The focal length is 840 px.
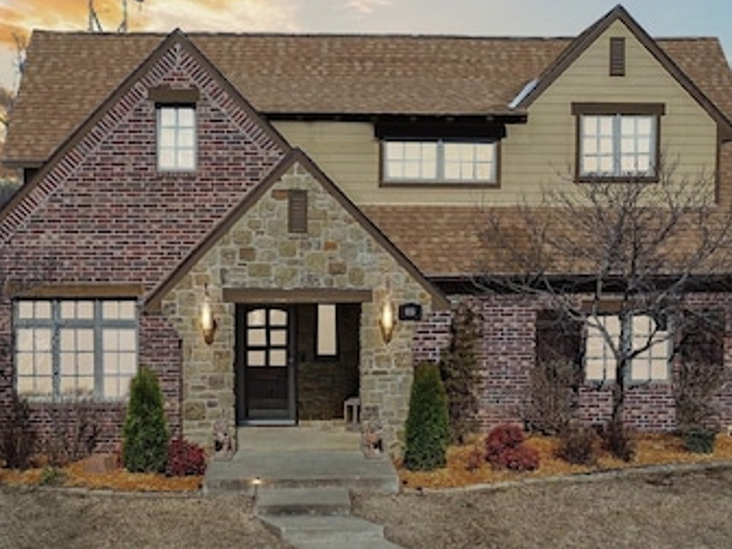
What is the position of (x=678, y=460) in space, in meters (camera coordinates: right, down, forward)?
(5.45, 3.24, 14.23)

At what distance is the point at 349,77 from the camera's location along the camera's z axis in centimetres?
1980

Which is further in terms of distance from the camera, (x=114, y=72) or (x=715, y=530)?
(x=114, y=72)

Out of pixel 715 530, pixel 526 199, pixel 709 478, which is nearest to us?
pixel 715 530

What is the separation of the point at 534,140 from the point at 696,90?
3506mm

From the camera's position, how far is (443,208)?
17.9 m

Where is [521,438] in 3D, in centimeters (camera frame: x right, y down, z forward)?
(271, 286, 1430)

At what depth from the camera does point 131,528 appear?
10999mm

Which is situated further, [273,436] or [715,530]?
[273,436]

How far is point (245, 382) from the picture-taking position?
16.8 meters

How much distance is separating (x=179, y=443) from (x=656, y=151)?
37.6 feet

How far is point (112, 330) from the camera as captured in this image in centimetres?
1542

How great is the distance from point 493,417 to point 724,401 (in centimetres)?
472

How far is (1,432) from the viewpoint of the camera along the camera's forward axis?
14.5m

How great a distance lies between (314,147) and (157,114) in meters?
3.72

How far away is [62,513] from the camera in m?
11.8

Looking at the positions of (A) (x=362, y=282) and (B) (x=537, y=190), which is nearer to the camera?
(A) (x=362, y=282)

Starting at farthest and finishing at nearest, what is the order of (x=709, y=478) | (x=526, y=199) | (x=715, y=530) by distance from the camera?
(x=526, y=199)
(x=709, y=478)
(x=715, y=530)

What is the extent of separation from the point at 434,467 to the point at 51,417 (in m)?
6.98

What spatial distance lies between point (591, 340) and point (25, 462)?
1064cm

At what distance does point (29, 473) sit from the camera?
44.3 ft

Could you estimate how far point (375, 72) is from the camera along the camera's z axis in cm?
2006

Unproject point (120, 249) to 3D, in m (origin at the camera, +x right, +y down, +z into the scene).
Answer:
(-4.45, -0.44, 15.41)
